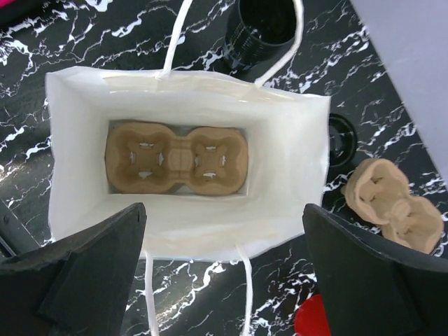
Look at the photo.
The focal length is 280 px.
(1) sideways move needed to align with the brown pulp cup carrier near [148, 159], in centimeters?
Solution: 12.5 cm to the left, more or less.
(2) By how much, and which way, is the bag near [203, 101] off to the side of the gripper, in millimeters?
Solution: About 22 mm to the left, I think.
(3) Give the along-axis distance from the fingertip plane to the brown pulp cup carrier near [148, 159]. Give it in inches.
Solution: Approximately 8.8 in.
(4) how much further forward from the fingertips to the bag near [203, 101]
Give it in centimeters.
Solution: Roughly 15.7 cm ahead of the tips.
